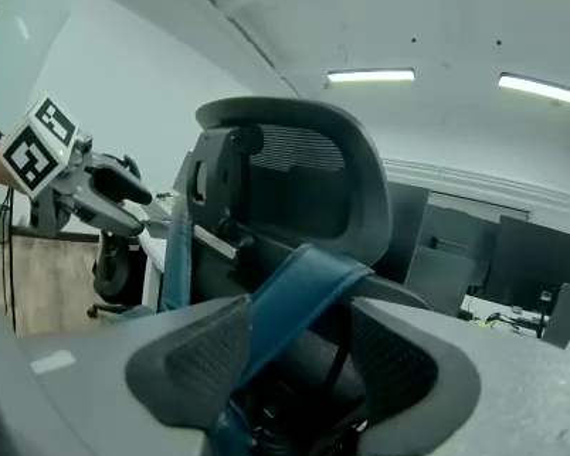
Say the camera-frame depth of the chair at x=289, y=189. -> 0.240 m
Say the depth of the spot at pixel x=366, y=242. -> 0.215 m
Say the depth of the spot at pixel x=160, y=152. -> 2.182 m
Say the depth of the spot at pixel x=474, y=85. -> 1.823 m
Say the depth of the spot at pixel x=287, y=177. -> 0.237 m
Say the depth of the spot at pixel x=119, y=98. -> 1.639 m
